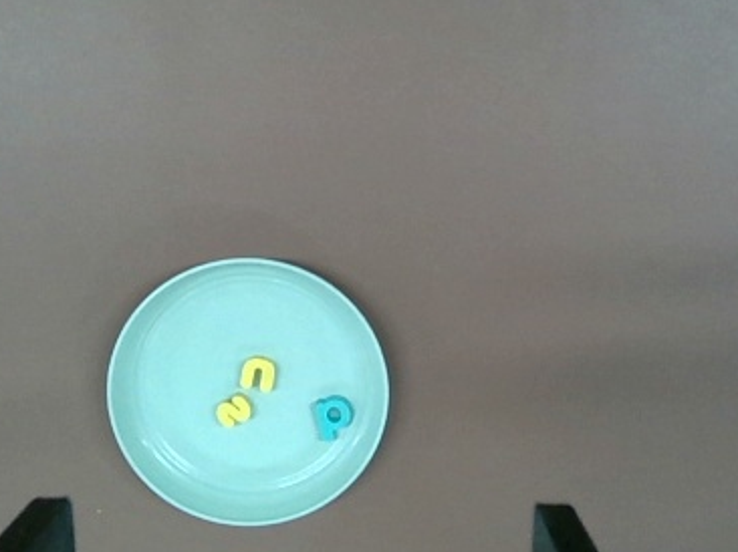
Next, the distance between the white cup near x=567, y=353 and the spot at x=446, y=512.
Not in this picture
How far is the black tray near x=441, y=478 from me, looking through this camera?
Not in view
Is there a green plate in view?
Yes
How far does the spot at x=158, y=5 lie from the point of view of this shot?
Around 20.6 in
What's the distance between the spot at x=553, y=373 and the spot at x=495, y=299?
Around 2.9 in
